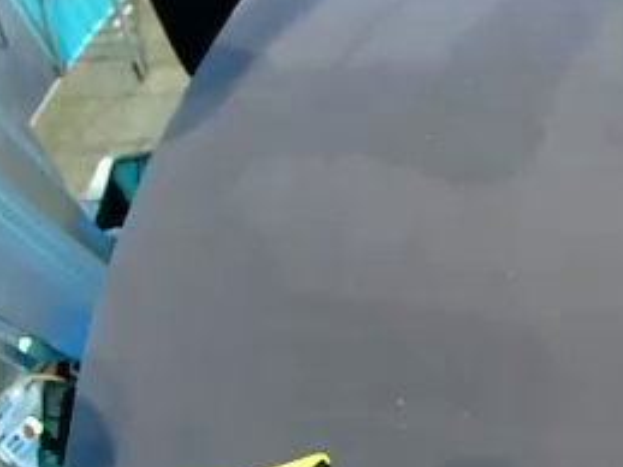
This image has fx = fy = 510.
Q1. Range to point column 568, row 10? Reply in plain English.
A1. The scene depth at point column 568, row 10 is 496 millimeters.

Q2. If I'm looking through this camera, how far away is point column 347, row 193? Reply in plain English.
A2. The scene depth at point column 347, row 193 is 446 millimeters.

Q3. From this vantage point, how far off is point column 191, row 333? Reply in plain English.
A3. The distance from the camera to point column 191, row 333 is 430 millimeters.

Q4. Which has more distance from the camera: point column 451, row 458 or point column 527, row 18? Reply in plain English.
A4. In this photo, of point column 527, row 18 and point column 451, row 458, the more distant one is point column 527, row 18.

